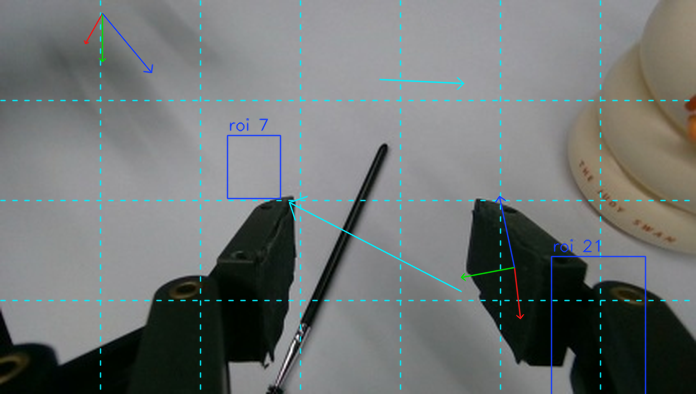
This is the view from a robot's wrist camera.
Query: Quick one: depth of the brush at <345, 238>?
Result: 197 mm
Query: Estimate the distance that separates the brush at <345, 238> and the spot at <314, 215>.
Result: 24 mm
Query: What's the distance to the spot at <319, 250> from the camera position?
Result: 197 mm
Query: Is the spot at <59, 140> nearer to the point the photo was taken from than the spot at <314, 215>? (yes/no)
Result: no
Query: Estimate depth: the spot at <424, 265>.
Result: 186 mm
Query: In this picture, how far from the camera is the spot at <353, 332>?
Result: 175 mm
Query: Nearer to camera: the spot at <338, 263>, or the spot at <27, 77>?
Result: the spot at <338, 263>
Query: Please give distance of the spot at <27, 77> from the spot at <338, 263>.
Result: 318 mm
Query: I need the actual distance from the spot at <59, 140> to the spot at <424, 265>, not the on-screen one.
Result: 276 mm
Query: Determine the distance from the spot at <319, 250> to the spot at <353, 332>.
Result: 47 mm
